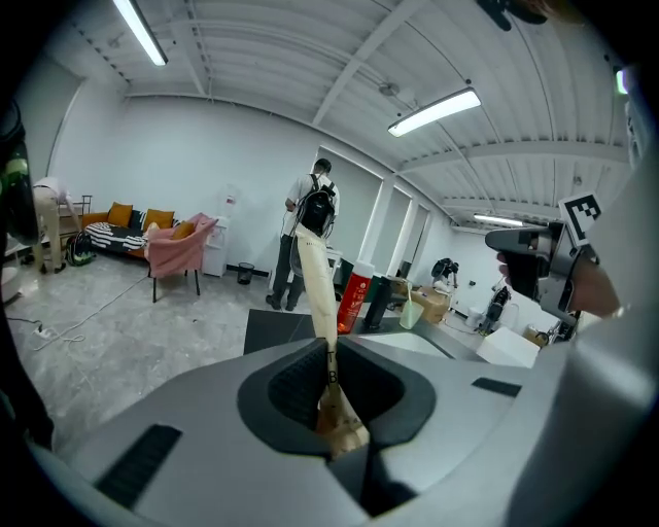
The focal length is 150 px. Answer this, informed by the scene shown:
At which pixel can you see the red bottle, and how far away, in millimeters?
[354, 302], 415 millimeters

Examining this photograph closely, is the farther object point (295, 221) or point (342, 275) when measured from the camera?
point (342, 275)

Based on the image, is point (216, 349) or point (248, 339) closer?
point (248, 339)

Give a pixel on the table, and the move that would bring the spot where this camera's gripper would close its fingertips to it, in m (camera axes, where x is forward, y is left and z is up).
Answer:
(271,330), offset (0.244, 0.154, -0.115)

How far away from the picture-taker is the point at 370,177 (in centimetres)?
301.1

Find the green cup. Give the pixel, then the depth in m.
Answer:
(409,308), 0.568 m

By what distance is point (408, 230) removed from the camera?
3.646 m

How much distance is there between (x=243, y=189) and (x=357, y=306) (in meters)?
2.567

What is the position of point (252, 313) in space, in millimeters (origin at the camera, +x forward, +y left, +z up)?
(392, 213, -139)

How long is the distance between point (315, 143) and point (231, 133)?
4.666 feet

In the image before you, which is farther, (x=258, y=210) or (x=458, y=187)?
(x=458, y=187)

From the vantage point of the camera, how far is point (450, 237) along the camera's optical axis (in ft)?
14.479

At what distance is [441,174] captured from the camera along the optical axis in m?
2.513

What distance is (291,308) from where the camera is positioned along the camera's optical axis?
72.47 inches

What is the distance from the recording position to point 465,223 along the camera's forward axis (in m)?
3.985

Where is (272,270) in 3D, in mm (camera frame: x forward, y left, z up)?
(2469, 951, -116)

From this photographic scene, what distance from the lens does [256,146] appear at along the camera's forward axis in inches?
78.95

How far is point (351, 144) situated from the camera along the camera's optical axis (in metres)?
2.360

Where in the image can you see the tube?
(315, 277)

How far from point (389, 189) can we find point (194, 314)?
3881mm

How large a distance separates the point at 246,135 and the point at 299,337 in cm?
297.3
